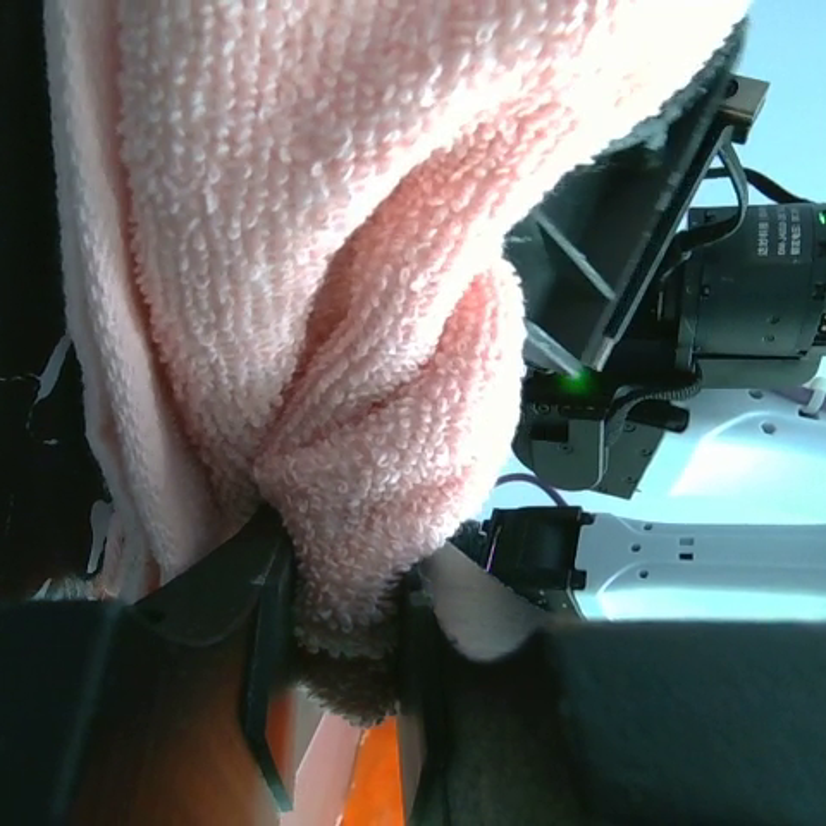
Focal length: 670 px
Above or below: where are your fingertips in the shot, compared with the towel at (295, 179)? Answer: Below.
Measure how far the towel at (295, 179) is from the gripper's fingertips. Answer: Approx. 7.9 cm.
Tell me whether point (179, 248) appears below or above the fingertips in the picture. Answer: Above.
